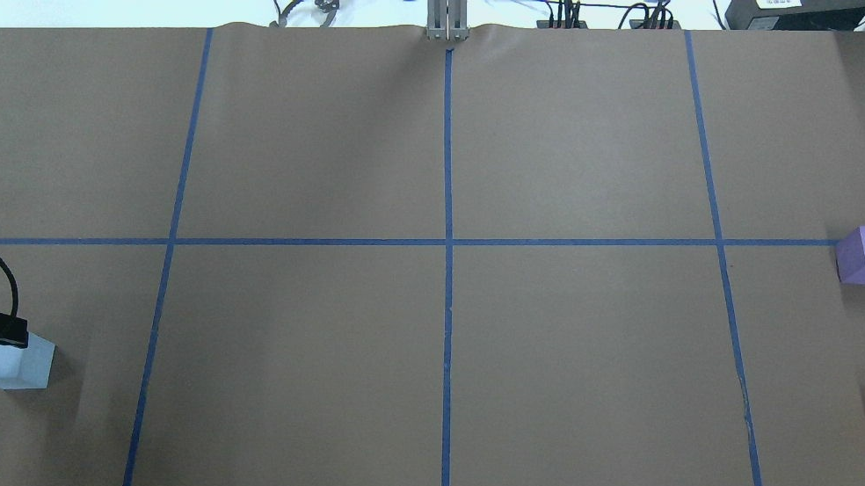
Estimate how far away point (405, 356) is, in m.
0.841
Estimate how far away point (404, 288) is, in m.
0.871
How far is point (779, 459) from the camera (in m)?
0.794
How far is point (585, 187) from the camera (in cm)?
93.8
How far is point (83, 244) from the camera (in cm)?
89.1
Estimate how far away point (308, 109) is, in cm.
98.1
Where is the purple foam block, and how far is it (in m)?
(864, 256), 0.838 m
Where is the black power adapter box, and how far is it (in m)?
(742, 15), 1.142 m
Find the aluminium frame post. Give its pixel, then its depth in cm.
(447, 20), 98.7 cm
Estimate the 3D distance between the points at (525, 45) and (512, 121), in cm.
15.7
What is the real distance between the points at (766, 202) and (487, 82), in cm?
47.6
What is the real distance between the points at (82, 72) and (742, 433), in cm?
114.4
